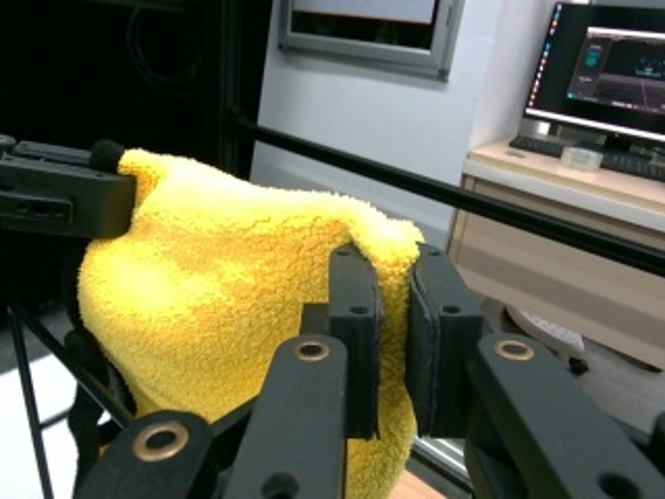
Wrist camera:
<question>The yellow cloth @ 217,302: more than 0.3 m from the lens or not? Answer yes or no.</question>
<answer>no</answer>
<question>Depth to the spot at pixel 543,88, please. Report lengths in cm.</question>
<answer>148.5 cm</answer>
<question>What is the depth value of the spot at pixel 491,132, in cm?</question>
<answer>137.0 cm</answer>
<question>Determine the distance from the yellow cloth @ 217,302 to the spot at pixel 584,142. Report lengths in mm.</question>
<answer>1686 mm</answer>
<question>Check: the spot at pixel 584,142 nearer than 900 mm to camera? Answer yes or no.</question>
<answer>no</answer>
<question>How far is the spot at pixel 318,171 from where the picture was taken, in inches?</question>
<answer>64.6 in</answer>
